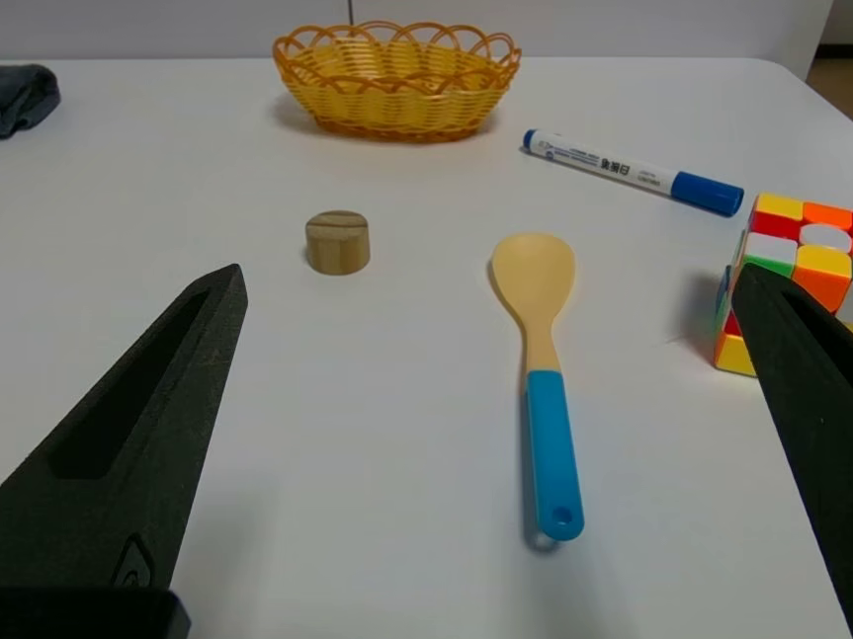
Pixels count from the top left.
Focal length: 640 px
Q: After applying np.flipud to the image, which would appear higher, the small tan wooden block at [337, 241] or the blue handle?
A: the blue handle
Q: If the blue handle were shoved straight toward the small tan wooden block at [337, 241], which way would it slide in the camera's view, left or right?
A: left
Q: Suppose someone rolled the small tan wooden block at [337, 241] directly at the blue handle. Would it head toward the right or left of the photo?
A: right
